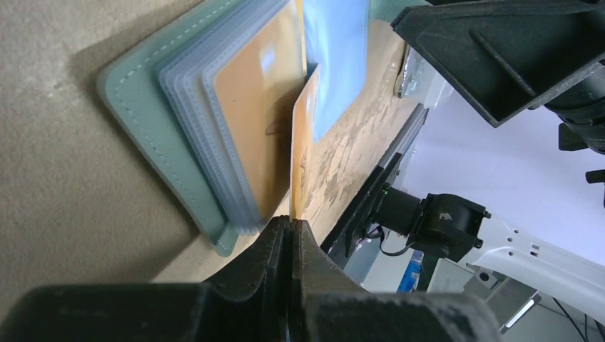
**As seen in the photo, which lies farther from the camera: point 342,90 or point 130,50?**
point 342,90

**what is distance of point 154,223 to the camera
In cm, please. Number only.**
10.8

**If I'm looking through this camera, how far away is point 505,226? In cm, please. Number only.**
40.5

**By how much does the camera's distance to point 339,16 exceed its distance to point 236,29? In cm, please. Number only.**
5.9

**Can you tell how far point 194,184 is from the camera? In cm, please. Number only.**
10.8

